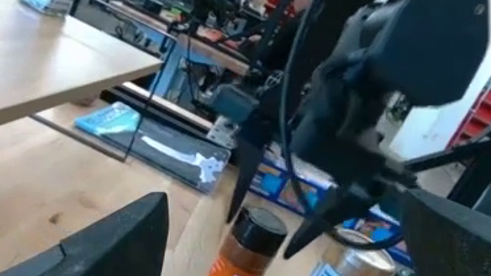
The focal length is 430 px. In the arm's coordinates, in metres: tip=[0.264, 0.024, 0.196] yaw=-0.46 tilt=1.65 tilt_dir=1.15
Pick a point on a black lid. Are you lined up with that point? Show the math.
Black lid: at (259, 230)
Where the gripper would land, going straight down: below the image
Gap right in the image ≈ 0.054 m
Gap up in the image ≈ 0.214 m
Image right, in the arm's axes = (cos(yaw), sin(yaw)) = (cos(-0.46), sin(-0.46)) = (0.896, -0.444)
Image up, in the arm's axes = (-sin(yaw), cos(yaw)) = (0.444, 0.896)
Move = gap right × image right + gap up × image up = 0.054 × (0.896, -0.444) + 0.214 × (0.444, 0.896) = (0.143, 0.168) m
New position = tip + move = (0.264, 0.024) + (0.143, 0.168) = (0.407, 0.192) m
Distance to move = √(0.143² + 0.168²) = 0.221 m
Lined up (within 0.02 m)? 0.221 ≥ 0.02, so no
